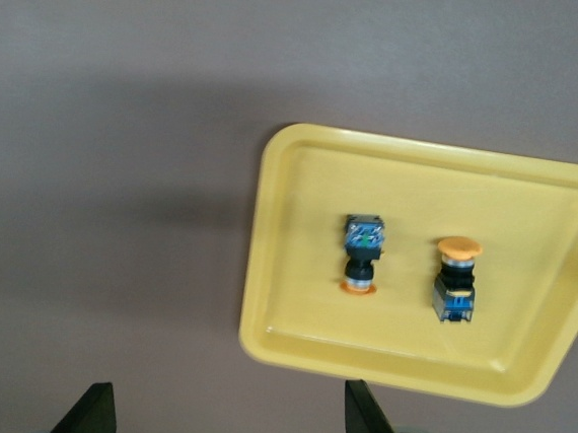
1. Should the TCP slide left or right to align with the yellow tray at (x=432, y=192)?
right
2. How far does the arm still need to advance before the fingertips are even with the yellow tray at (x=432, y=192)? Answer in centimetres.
22.3 centimetres
